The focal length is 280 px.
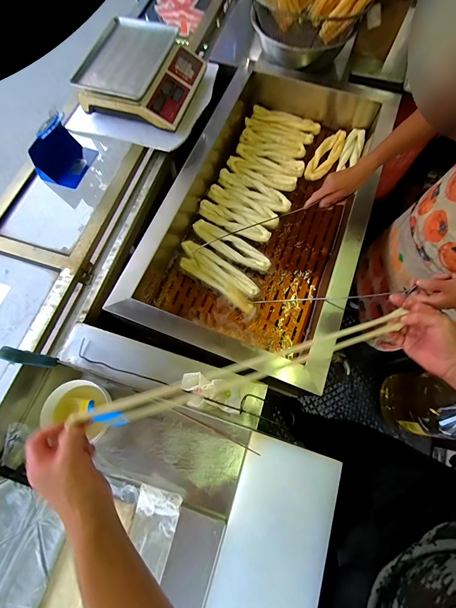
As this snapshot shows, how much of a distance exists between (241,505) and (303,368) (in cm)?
29.5

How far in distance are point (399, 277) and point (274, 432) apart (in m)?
0.990

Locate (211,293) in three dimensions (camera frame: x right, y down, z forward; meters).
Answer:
(-0.049, -0.032, 0.835)

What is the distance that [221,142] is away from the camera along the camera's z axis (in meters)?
0.973

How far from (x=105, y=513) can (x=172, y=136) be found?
927 mm

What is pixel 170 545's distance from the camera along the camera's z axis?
0.520 metres

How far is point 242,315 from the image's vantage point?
2.635ft

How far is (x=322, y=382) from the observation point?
1.996 feet

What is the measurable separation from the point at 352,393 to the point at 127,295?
1.235 m

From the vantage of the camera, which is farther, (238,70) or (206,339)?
(238,70)

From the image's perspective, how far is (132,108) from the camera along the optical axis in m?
0.826

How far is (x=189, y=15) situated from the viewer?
133.0 centimetres

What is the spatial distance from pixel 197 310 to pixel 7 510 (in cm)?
57.5

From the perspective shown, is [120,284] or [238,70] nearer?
[120,284]

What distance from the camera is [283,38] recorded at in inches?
35.06

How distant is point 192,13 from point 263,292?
1.471 meters

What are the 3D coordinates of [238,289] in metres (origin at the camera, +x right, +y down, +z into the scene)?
(0.030, -0.044, 0.821)

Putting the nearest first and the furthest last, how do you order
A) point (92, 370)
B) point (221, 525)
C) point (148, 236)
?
1. point (221, 525)
2. point (92, 370)
3. point (148, 236)

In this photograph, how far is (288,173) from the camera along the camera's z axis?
3.081 ft

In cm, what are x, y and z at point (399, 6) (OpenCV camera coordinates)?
(52.5, -91.3, 84.4)

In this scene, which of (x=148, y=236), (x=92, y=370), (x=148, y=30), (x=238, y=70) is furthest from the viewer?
(x=238, y=70)

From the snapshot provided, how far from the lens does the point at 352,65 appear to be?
99.7 cm

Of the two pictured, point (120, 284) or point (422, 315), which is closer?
point (422, 315)
